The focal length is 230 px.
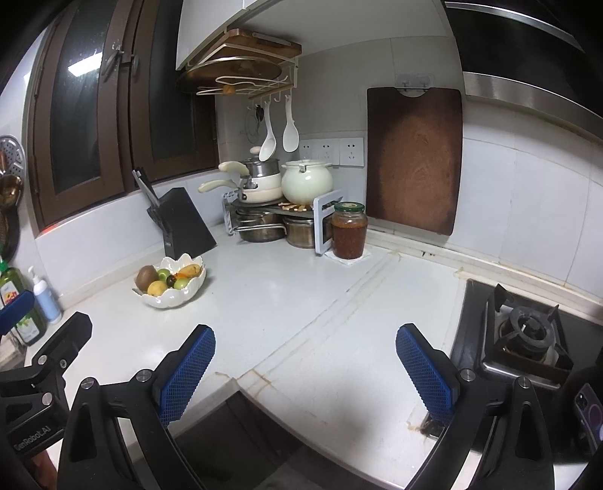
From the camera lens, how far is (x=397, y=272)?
0.57 meters

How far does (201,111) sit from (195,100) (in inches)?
2.19

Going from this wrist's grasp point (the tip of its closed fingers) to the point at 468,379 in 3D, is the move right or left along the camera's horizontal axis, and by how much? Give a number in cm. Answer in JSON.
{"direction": "right", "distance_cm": 5.8}

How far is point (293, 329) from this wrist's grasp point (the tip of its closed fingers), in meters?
0.30

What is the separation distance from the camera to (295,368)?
32.9 centimetres

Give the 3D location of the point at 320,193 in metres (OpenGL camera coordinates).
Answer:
(0.046, 0.188, -0.652)

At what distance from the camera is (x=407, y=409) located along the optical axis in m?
0.24

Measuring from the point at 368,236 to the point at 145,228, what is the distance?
0.73 meters

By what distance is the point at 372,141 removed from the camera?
57.3 cm

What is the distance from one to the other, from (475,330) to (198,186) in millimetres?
917

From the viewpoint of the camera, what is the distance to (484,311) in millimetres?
385

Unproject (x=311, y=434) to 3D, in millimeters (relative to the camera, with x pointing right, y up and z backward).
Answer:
(8, -219, -231)

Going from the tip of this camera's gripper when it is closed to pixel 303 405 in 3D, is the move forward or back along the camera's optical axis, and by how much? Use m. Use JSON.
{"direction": "forward", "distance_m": 0.141}

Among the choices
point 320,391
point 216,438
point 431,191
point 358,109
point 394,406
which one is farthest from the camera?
point 358,109

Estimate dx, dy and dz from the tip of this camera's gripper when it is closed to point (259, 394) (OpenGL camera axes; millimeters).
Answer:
(-66, -156, -158)

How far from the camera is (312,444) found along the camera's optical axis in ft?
0.72

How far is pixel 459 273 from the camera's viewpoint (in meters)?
0.53

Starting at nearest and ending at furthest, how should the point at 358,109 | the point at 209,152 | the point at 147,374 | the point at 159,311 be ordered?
the point at 147,374 < the point at 159,311 < the point at 358,109 < the point at 209,152

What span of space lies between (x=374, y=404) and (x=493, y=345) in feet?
0.68

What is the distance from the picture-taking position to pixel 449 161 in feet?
1.50

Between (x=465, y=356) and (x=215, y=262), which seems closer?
(x=465, y=356)

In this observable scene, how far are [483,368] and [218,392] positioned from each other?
42.1cm

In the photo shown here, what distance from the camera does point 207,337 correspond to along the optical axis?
9.9cm

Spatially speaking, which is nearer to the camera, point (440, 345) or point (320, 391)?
point (320, 391)

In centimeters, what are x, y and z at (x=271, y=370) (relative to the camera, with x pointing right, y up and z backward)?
(-5.1, -17.1, -32.7)

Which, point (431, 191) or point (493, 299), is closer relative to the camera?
point (493, 299)

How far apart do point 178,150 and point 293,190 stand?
47.9cm
